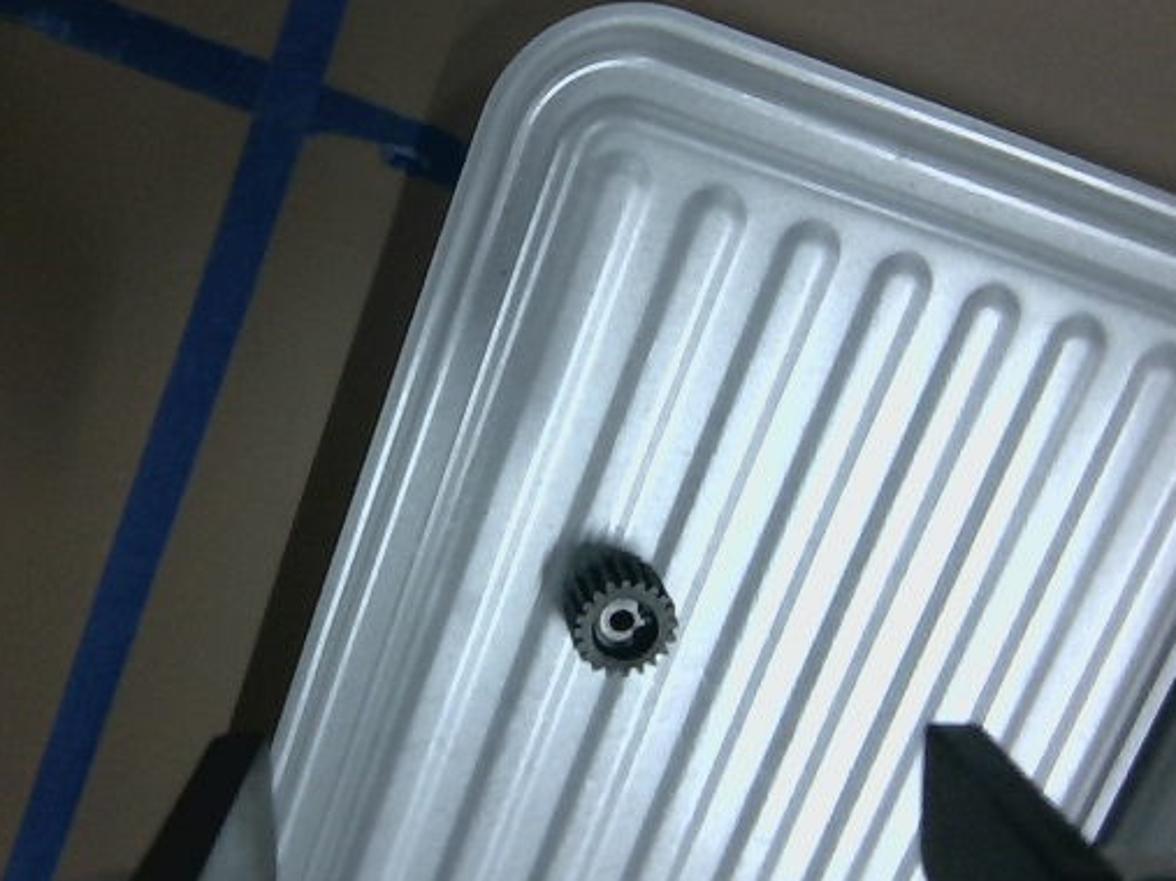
(1) Using the wrist camera's axes, express the position of the small dark bearing gear at (622,610) relative to the ribbed metal tray at (771,325) as left/right, up/down and forward/back distances. Measure in cm. Count right and down and forward as positive.
Solution: [-2.9, 5.7, 0.4]
(2) Would the robot find the small dark bearing gear too wide for its fingers, which open to 1 cm?
Solution: yes
